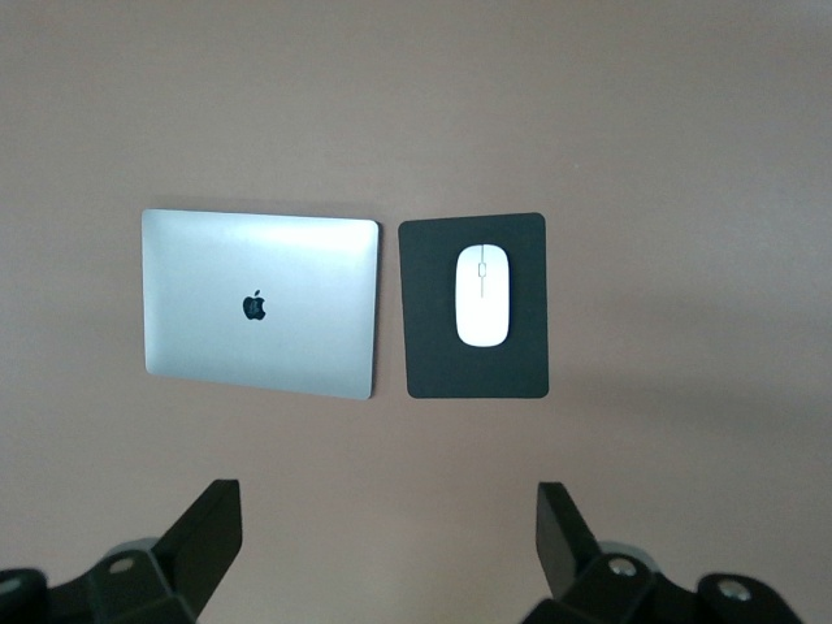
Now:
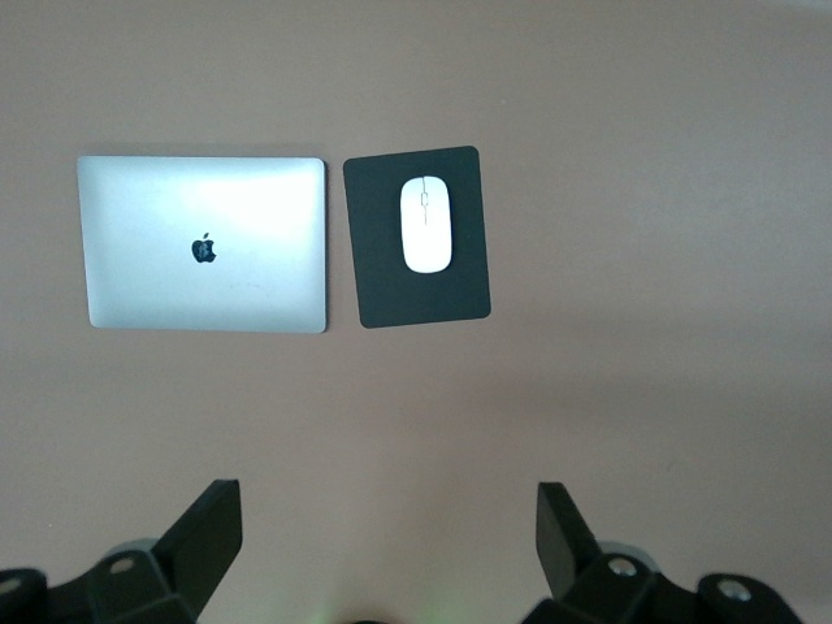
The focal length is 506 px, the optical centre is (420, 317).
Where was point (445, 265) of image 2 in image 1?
[500, 340]
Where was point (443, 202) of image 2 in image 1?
[503, 273]
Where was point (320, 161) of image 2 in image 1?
[374, 223]
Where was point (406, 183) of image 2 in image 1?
[463, 251]
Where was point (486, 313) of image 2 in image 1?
[543, 394]
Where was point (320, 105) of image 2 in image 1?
[378, 165]
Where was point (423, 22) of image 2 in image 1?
[491, 80]
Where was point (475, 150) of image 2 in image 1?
[541, 217]
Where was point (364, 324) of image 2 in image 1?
[411, 393]
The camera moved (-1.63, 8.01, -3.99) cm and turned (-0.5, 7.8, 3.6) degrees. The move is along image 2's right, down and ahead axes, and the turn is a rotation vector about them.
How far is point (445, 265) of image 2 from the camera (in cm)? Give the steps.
Same point in image 1: (500, 340)
Lens distortion: small
Corrected for the turn = (500, 340) rotated by (0.5, -7.8, -3.6) degrees = (432, 332)
Shift in y = 332 − 265 = 67 px
Pixels from centre = 332 − 317 = 15 px
Depth = (focal length × move down − pixels from centre × move ahead) / shift = (506 × 8.01 − 15 × (-3.99)) / 67 = (4053.06 − (-59.85)) / 67 = 4112.91 / 67 = 61.4 cm
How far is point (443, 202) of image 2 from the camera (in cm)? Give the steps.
Same point in image 1: (503, 273)
Lens distortion: small
Corrected for the turn = (503, 273) rotated by (0.5, -7.8, -3.6) degrees = (430, 266)
Shift in y = 266 − 202 = 64 px
Pixels from centre = 266 − 317 = -51 px
Depth = (focal length × move down − pixels from centre × move ahead) / shift = (506 × 8.01 − (-51) × (-3.99)) / 64 = (4053.06 − 203.49) / 64 = 3849.57 / 64 = 60.1 cm
